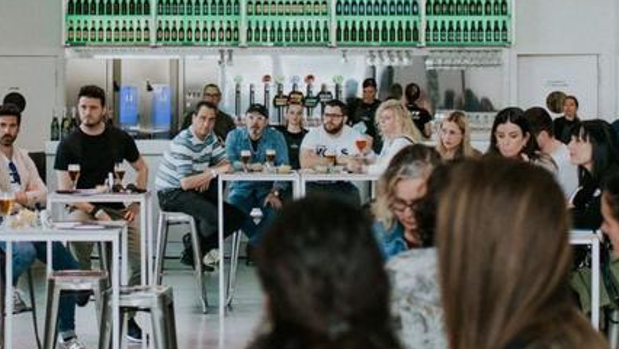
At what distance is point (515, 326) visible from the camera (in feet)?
7.09

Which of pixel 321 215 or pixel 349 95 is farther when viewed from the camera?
pixel 349 95

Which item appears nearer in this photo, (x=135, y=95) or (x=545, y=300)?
(x=545, y=300)

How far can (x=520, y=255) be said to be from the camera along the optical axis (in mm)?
2155

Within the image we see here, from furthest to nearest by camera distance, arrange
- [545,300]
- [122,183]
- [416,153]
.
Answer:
[122,183] > [416,153] > [545,300]

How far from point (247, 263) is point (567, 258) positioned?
387 inches

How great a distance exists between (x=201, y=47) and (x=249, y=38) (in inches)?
19.6

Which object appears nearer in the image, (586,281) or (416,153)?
(416,153)

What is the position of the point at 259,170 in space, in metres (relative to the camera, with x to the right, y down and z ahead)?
(-0.35, -0.03, 9.51)

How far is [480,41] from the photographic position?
1415 cm

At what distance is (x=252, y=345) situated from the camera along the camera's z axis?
5.90 ft

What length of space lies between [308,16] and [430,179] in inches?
415

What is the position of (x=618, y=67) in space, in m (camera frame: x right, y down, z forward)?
(3.18, -1.10, 14.19)

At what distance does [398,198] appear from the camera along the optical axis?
441 centimetres

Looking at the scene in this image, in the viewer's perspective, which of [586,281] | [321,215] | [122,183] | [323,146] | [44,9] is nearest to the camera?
[321,215]

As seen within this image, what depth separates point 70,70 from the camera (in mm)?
14190

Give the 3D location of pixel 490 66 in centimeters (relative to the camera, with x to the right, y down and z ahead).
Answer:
(187, -112, 1424)

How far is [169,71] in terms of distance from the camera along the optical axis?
14239mm

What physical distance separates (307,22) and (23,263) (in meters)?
6.81

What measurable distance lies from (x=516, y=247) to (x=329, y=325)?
50 centimetres

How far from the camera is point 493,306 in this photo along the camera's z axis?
2.18 meters

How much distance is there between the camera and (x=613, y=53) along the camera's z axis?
14245 mm

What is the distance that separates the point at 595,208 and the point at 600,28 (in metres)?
8.07
